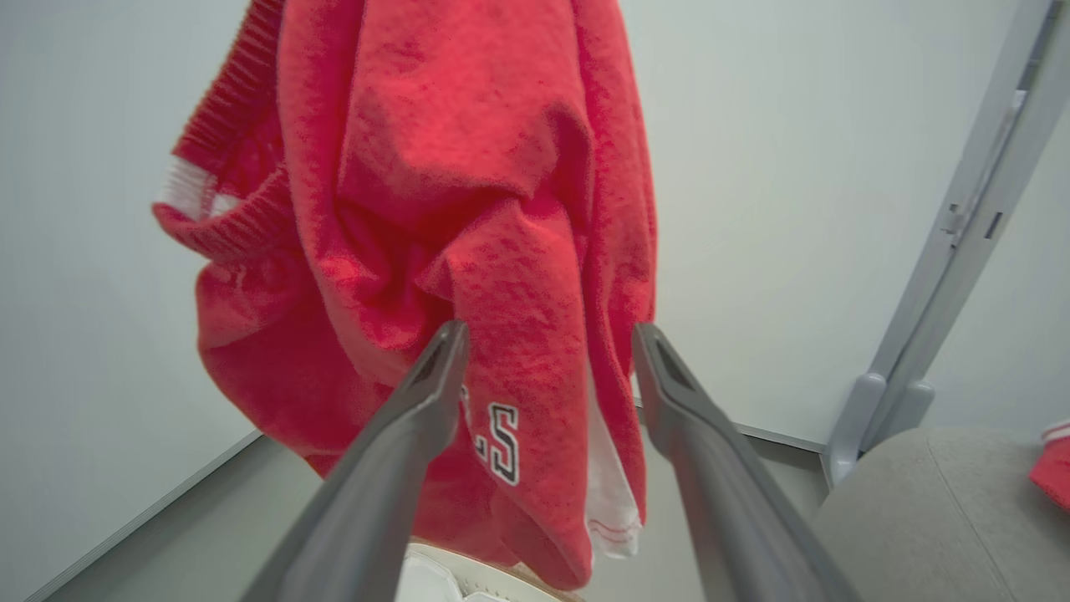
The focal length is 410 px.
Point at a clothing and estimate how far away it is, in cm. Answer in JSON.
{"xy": [410, 189], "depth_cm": 10.9}
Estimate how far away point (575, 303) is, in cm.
11.5
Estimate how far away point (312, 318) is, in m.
0.146
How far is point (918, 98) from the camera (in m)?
0.486
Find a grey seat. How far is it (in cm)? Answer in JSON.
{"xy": [938, 525], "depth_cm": 31.3}
